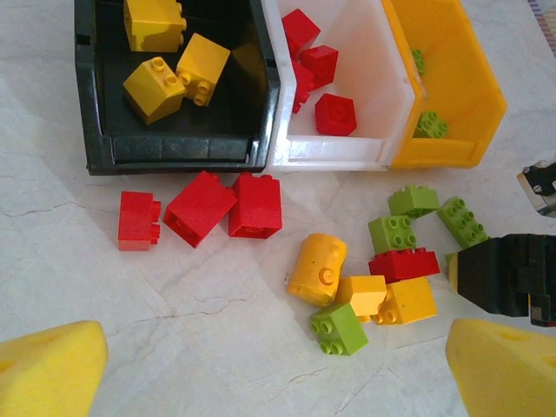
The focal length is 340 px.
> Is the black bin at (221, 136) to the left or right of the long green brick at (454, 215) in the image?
left
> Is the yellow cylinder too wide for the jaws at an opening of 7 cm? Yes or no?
no
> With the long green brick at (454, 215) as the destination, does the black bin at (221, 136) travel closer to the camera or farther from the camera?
farther
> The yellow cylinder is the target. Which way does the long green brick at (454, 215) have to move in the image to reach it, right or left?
left
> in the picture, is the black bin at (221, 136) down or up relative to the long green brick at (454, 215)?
up
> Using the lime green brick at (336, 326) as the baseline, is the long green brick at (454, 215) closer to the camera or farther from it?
farther
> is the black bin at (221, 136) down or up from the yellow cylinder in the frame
up
